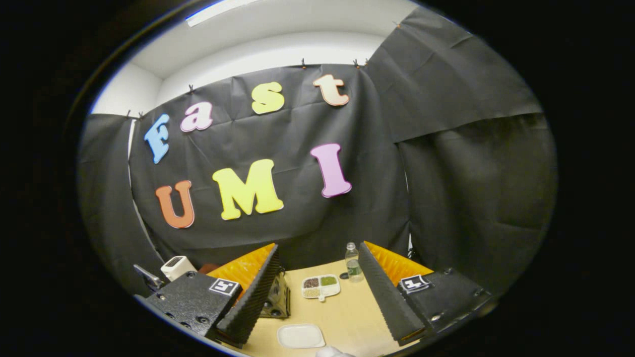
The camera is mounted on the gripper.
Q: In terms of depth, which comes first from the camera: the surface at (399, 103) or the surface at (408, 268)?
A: The surface at (408, 268)
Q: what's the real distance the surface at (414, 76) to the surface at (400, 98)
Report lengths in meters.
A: Approximately 0.207 meters
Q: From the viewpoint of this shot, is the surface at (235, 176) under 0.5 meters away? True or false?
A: False
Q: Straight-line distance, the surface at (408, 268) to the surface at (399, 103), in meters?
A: Approximately 1.027 meters
